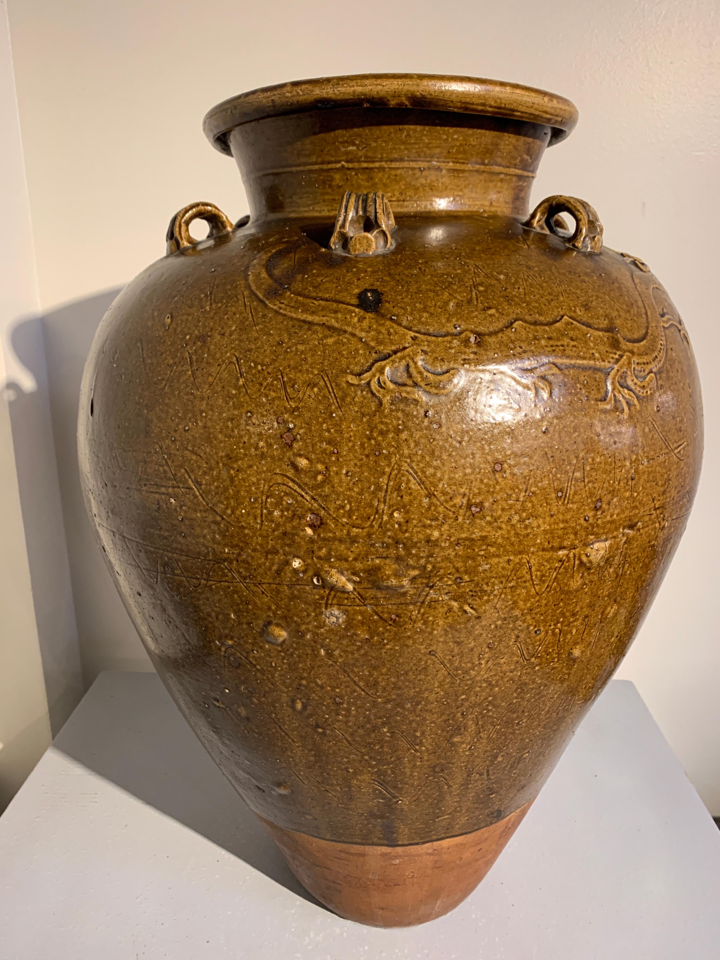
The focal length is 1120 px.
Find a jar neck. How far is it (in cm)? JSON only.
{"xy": [387, 162], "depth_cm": 79.5}
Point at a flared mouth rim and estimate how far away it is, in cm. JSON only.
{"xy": [393, 99], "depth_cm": 75.7}
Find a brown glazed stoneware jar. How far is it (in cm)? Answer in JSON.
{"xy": [390, 472], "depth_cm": 70.6}
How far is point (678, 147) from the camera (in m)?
1.17
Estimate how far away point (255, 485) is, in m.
0.72
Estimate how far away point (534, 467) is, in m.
0.72
